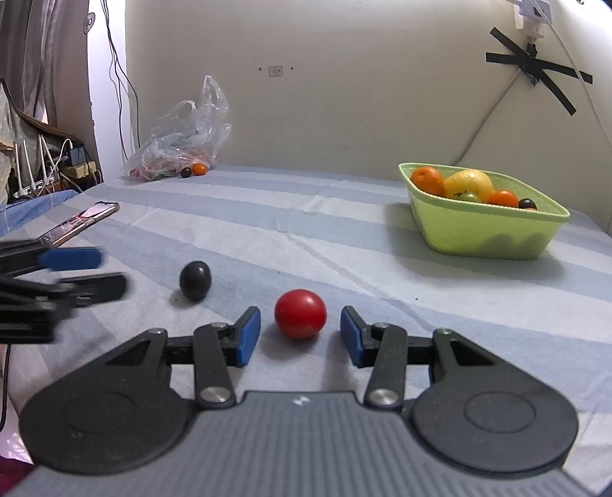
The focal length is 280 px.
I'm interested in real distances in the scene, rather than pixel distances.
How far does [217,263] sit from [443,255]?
7.74 inches

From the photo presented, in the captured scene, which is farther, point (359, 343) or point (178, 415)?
point (359, 343)

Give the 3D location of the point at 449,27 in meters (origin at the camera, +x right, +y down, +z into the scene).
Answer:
(0.257, -0.374, 0.328)

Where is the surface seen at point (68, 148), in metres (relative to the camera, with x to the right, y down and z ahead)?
(-0.705, -0.299, 0.619)

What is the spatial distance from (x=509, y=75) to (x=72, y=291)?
0.609 metres

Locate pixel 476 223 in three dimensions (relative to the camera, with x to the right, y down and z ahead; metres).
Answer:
(0.140, -0.018, 0.195)

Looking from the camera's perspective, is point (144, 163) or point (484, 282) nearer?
point (484, 282)

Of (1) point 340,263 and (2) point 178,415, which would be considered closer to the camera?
(2) point 178,415

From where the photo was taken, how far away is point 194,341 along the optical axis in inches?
3.26

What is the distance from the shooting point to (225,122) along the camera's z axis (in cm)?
60.5

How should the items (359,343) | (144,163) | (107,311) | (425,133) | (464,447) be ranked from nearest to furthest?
(464,447) < (359,343) < (107,311) < (425,133) < (144,163)

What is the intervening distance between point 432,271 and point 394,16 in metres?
0.458

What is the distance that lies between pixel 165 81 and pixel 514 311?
34.36 inches

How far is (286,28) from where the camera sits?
0.453 meters

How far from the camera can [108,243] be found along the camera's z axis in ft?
0.947

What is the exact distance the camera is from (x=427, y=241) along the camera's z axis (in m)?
0.243

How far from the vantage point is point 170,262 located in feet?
0.798

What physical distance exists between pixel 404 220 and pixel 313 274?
0.471 ft

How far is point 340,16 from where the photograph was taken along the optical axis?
0.400 metres

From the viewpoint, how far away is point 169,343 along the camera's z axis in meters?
0.085

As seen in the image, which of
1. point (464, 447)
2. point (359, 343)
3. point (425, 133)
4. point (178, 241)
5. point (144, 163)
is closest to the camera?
point (464, 447)

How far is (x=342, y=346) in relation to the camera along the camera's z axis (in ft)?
0.495

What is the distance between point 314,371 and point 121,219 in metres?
0.360
